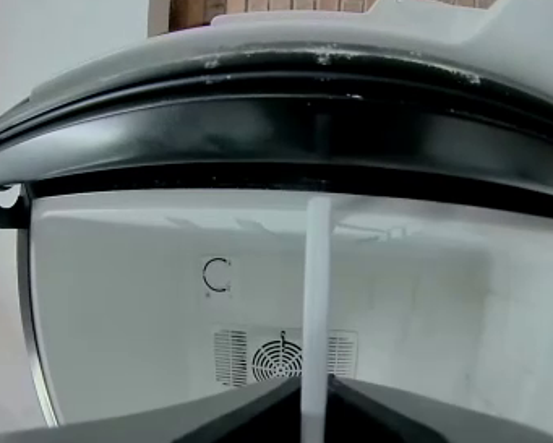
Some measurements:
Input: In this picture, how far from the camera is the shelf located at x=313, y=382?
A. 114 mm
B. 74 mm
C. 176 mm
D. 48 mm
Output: B
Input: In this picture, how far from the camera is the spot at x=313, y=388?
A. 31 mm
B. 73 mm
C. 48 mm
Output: B
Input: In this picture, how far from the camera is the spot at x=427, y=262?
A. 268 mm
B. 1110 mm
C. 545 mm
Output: A
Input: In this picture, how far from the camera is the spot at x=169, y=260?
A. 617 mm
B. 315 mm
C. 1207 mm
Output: B
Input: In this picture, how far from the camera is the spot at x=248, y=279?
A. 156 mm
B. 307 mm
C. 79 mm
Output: B
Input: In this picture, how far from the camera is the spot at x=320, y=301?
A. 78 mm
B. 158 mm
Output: A
